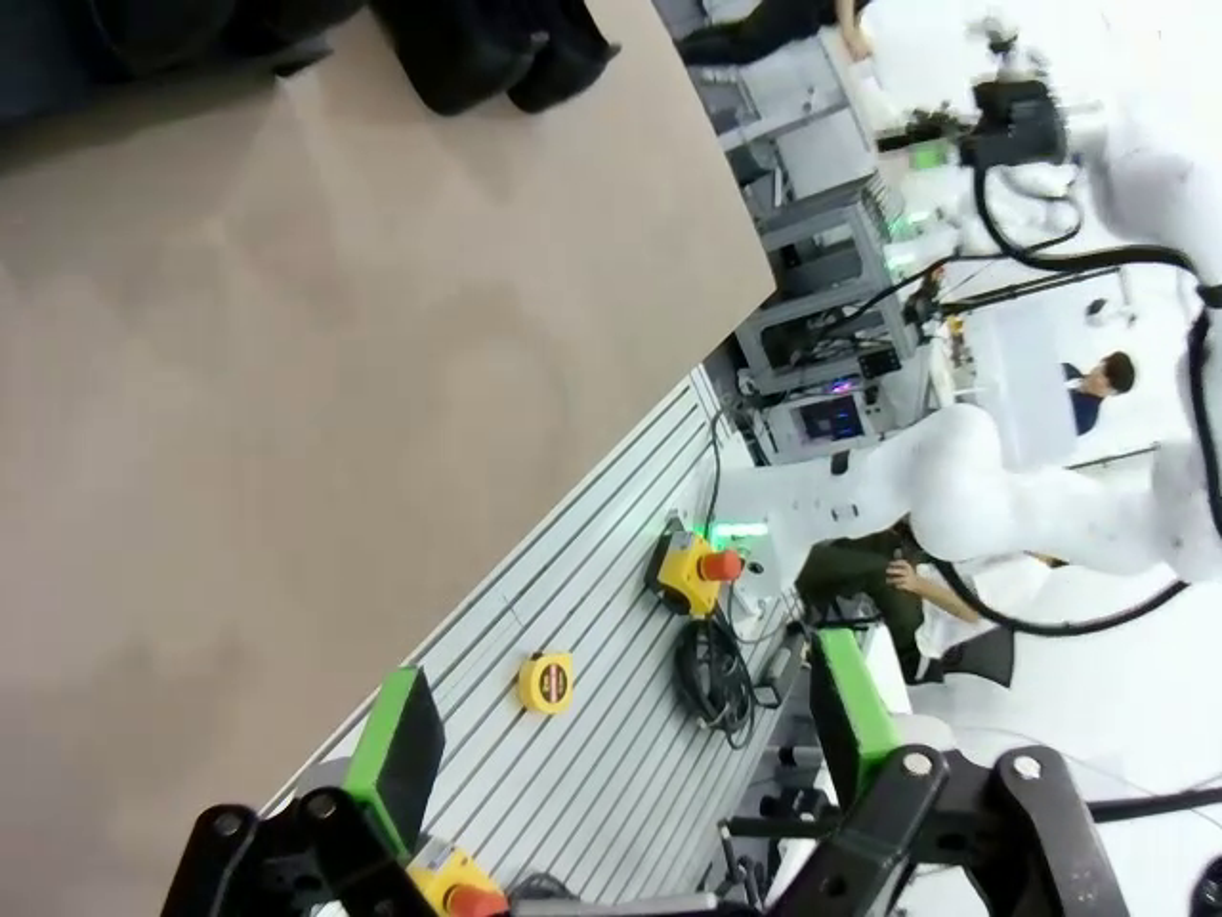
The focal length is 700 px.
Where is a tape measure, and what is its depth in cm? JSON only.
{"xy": [545, 677], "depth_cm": 66.8}
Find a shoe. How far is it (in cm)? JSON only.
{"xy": [575, 56], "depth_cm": 52.7}
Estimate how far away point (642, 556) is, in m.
0.852
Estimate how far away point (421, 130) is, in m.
0.478
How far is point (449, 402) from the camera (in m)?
0.471
